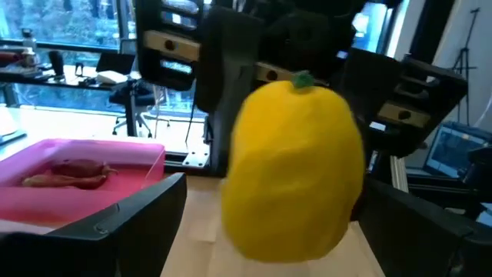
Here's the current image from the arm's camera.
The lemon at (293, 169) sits 40 millimeters from the gripper's fingertips.
